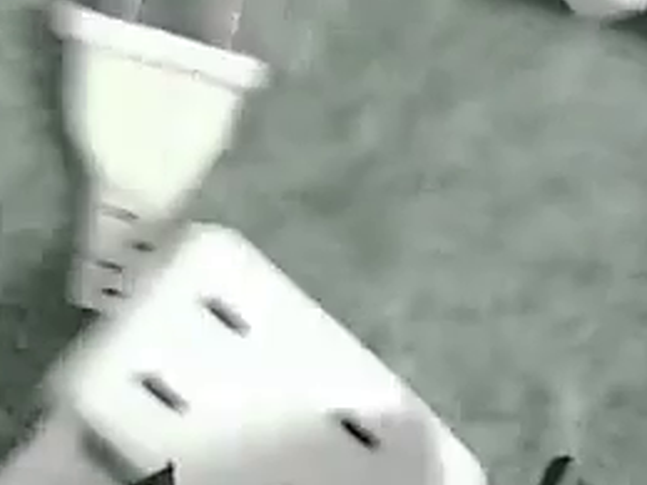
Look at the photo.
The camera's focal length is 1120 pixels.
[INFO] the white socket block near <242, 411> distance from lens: 137 millimetres.
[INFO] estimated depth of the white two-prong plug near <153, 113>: 142 millimetres.
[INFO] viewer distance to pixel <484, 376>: 153 millimetres.
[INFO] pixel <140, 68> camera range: 140 millimetres.
